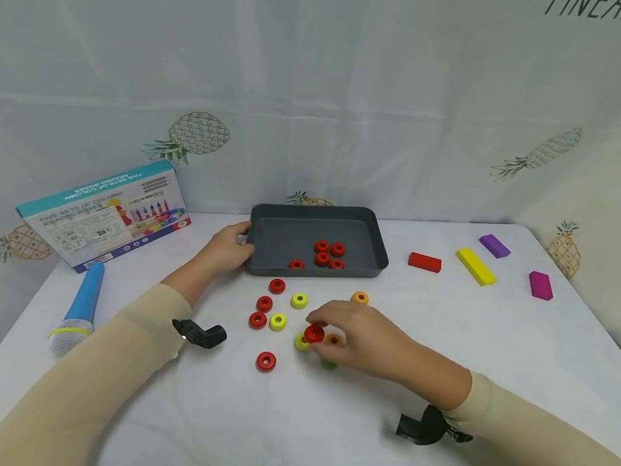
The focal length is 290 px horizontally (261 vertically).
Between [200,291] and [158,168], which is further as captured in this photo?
[158,168]

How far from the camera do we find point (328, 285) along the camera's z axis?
1.796ft

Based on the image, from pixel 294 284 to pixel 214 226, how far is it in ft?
0.770

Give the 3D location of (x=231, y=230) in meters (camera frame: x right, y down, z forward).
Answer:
(-0.133, -0.005, 0.493)

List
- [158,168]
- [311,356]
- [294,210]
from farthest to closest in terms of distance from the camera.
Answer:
1. [294,210]
2. [158,168]
3. [311,356]

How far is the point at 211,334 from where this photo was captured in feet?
1.318

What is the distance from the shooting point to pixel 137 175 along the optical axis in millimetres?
482

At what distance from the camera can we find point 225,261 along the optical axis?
1.467 feet

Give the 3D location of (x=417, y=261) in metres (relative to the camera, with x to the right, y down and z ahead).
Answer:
(0.218, 0.065, 0.608)

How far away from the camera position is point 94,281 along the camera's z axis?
49.5cm

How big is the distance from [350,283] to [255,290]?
17.8 cm

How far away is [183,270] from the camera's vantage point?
1.396 feet

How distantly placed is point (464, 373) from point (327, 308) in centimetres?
17.2

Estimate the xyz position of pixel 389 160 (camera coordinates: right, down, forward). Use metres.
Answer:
(0.141, -0.145, 0.532)

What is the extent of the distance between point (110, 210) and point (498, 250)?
0.751 metres

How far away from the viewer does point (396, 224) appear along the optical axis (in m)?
0.710

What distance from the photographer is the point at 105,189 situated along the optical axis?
45.2cm

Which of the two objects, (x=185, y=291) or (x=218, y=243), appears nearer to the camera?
(x=185, y=291)

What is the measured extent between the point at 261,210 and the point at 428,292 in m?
0.395

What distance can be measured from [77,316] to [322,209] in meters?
0.493

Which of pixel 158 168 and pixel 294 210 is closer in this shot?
pixel 158 168

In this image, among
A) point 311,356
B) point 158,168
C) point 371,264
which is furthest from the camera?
point 371,264

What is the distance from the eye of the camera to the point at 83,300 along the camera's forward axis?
18.29 inches
